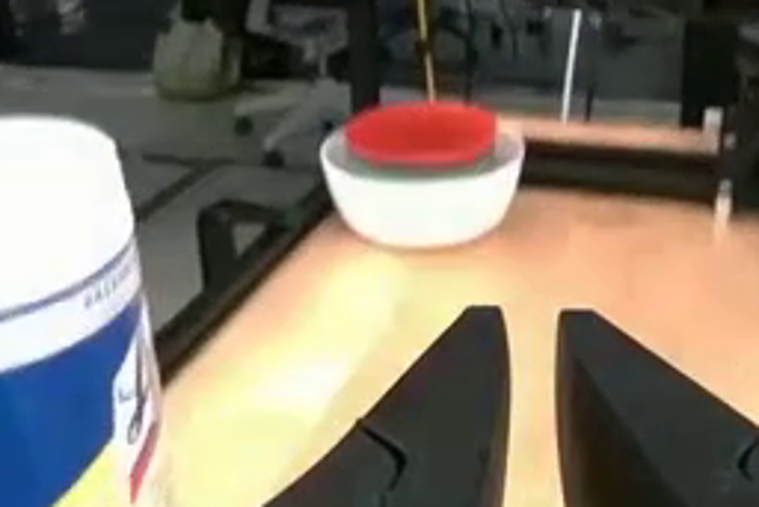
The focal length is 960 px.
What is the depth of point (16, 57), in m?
4.296
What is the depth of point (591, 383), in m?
0.085
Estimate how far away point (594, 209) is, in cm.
79.2
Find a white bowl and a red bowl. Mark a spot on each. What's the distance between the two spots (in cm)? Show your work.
White bowl: pixel (410, 211), depth ≈ 70.4 cm
Red bowl: pixel (416, 131), depth ≈ 76.8 cm
Gap in the image plane ≈ 6.2 cm
Depth gap = 76.8 - 70.4 = 6.4 cm
Straight-line distance = √(gap in the image plane² + depth gap²) = √(6.2² + 6.4²) = 8.9 cm
